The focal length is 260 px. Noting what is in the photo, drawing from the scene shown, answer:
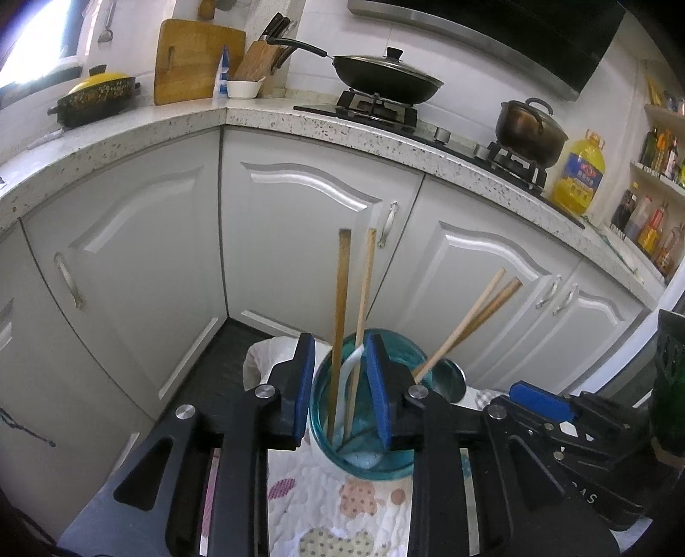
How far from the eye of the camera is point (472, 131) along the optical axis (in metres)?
0.793

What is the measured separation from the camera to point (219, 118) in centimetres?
42.8

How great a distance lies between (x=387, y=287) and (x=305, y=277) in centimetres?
21.1

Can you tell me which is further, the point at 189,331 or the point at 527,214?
the point at 189,331

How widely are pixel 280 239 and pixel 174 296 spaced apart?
0.302 m

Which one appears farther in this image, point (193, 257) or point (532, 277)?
point (193, 257)

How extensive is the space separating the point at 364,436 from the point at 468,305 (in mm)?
505

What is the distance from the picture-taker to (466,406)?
12.90 inches

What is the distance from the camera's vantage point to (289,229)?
605mm

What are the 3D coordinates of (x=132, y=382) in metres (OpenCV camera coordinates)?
(-0.473, 0.235, 0.432)

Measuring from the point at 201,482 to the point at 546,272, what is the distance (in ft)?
2.249

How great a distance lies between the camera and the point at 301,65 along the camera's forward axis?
2.585 feet

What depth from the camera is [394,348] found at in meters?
0.233

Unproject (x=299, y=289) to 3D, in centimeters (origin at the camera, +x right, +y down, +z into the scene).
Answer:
(-10.8, 2.6, 71.5)

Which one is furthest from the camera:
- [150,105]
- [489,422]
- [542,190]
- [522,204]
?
[542,190]

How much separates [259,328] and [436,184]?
0.715m

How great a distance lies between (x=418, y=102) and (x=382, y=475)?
809 millimetres

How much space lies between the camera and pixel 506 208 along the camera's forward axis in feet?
1.367

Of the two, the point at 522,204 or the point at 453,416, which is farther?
the point at 522,204

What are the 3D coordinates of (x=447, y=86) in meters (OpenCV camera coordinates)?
(0.400, -0.715, 0.719)

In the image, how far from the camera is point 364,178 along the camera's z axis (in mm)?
486

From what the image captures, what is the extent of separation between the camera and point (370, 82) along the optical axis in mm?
532

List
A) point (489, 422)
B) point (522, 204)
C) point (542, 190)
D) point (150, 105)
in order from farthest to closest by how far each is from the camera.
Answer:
1. point (542, 190)
2. point (150, 105)
3. point (522, 204)
4. point (489, 422)
